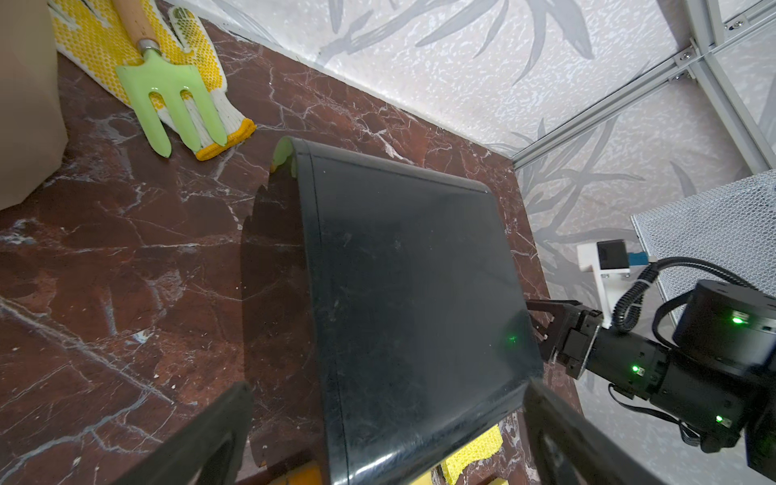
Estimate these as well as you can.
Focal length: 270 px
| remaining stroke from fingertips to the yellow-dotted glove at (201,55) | 310 millimeters |
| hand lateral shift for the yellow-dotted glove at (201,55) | 213 millimeters to the left |
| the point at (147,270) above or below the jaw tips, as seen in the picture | Above |
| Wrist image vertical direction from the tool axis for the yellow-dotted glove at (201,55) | Up |
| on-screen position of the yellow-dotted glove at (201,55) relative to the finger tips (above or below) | Above |
